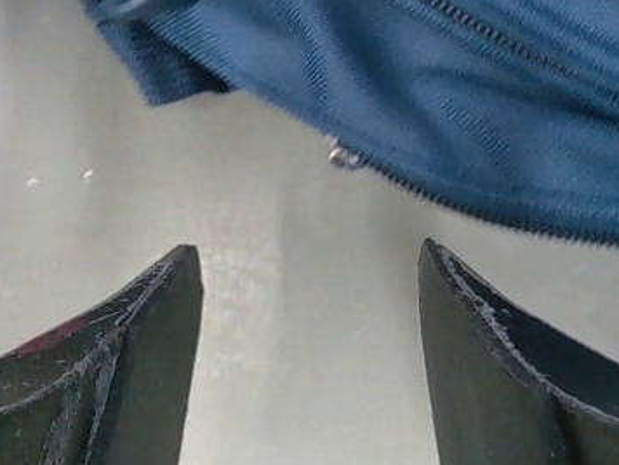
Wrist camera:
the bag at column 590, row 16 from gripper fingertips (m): 0.075
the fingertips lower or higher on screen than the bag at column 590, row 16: lower
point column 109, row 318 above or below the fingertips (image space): below
